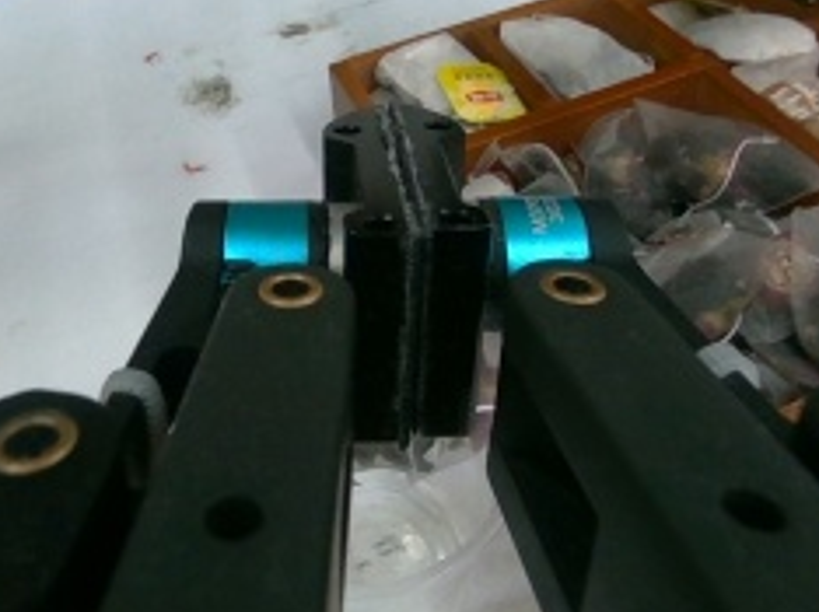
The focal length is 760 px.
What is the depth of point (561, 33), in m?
0.305
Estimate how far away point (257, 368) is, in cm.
6.6
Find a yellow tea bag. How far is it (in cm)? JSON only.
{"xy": [477, 89], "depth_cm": 28.7}
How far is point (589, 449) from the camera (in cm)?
6.2
